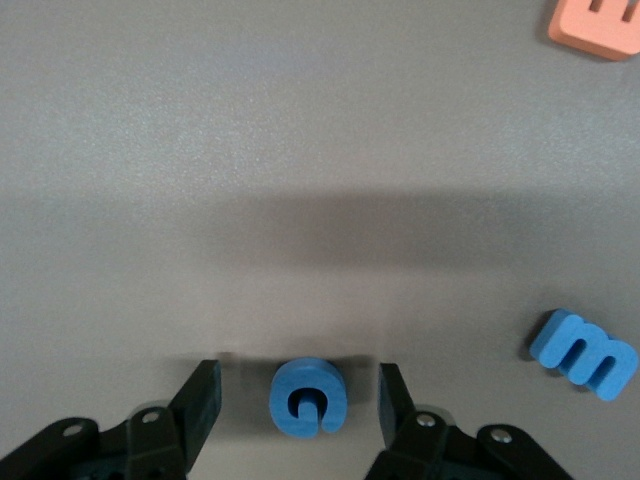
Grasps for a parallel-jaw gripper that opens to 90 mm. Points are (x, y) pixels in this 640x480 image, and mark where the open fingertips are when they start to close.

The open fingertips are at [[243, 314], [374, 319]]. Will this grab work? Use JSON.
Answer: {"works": false, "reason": "misses"}

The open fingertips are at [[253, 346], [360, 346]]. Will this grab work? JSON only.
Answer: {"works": false, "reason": "slips"}

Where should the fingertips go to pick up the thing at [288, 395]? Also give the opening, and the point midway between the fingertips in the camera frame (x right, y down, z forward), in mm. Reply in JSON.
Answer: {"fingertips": [[246, 394], [372, 393]], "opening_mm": 53, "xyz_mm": [-6, 62, 160]}

